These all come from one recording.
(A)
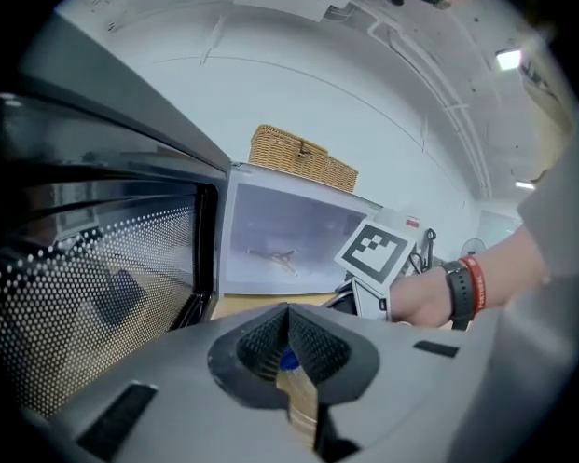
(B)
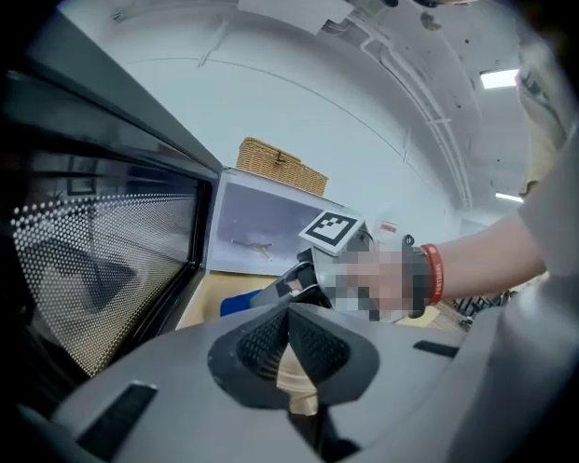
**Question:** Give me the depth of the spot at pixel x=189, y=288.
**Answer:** ~0.190 m

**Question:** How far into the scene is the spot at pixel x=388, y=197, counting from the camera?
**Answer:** ~1.612 m

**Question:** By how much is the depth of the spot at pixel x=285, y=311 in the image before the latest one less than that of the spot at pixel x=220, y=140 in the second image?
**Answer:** 0.850 m

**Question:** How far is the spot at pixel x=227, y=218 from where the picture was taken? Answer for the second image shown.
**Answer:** ~0.538 m

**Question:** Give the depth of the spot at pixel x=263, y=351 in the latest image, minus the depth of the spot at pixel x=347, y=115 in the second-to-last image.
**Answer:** -0.971 m

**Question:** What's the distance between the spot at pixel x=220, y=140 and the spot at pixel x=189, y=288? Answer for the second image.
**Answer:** ~1.187 m

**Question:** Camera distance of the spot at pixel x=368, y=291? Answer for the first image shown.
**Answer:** ~0.115 m

